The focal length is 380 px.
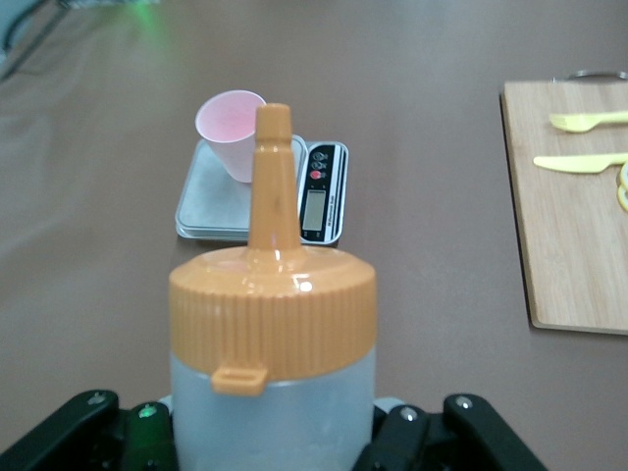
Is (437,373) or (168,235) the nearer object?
(437,373)

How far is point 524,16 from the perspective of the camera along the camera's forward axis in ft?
1.925

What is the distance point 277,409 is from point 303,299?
0.077 ft

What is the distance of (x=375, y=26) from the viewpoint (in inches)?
24.37

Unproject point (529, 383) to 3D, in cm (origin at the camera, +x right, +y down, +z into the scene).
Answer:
(20.3, 14.0, 36.0)

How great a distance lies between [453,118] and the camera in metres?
0.514

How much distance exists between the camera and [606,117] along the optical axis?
45.2cm

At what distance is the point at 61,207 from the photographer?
0.527 m

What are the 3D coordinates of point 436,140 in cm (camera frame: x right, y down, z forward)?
(15.8, -12.7, 50.1)

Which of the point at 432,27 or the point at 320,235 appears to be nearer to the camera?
the point at 320,235

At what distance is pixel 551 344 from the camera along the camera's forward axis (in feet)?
1.222

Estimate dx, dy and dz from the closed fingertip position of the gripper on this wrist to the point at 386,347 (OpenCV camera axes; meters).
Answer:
(0.082, 0.054, 0.227)

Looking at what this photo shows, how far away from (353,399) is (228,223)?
37.5cm

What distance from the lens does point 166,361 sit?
1.352 ft

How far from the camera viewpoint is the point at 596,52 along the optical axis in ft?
1.752

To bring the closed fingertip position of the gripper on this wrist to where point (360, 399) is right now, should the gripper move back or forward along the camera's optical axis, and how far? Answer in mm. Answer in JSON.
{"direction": "back", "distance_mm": 73}

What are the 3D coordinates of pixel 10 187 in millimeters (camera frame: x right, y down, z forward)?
(-452, -73, 555)

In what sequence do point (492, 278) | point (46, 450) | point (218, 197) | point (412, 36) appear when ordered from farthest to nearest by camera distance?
point (412, 36) > point (218, 197) > point (492, 278) > point (46, 450)

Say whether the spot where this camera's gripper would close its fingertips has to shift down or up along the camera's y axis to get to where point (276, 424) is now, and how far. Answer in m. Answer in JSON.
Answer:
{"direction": "up", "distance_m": 0.021}

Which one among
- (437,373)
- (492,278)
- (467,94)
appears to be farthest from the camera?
(467,94)

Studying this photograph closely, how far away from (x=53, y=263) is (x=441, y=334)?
19.01 inches

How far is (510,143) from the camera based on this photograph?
46.9cm

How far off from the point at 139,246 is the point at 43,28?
0.572 meters

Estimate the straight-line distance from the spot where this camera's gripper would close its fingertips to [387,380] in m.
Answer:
0.242

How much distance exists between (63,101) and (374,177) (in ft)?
1.766

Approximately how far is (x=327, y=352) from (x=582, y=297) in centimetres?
39.5

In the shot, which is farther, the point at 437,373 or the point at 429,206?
the point at 429,206
